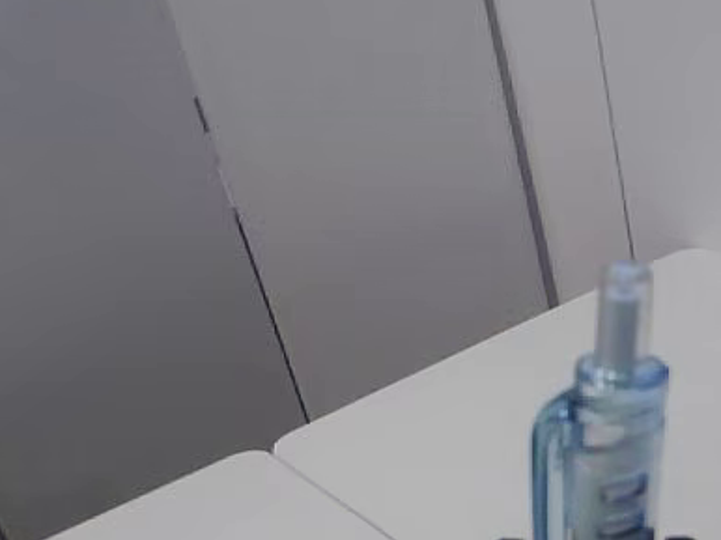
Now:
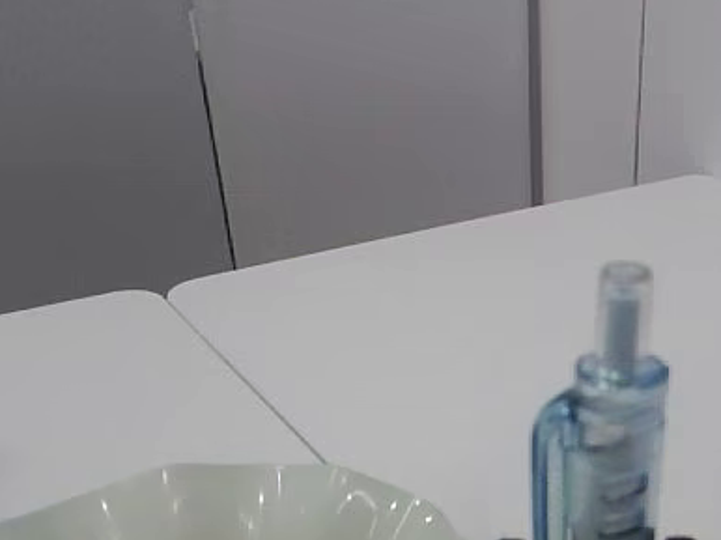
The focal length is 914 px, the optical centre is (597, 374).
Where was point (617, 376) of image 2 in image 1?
moved
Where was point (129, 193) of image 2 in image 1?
[206, 359]
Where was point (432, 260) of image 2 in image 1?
[477, 377]
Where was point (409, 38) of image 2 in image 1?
[417, 179]
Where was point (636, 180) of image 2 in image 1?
[633, 260]
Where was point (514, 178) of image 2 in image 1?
[527, 275]
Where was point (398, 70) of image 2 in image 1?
[412, 207]
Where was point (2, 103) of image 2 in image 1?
[92, 308]
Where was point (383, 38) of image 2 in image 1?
[395, 184]
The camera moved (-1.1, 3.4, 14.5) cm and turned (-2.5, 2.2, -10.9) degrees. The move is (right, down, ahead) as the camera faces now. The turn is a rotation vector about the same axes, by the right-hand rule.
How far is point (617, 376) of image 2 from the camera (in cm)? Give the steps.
Same point in image 1: it moved, so can't triangulate
Depth ≈ 10.0 cm
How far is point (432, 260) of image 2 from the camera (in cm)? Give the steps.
Same point in image 1: (477, 377)
Lens distortion: small
Without the rotation = (477, 377) rotated by (2.5, -2.2, 10.9) degrees = (447, 311)
Parallax in y = 311 − 260 = 51 px
Pixels from centre = 311 − 374 = -63 px
Depth = (focal length × move down − pixels from centre × move ahead) / parallax = (914 × 3.4 − (-63) × 14.5) / 51 = (3107.6 − (-913.5)) / 51 = 4021.1 / 51 = 78.8 cm
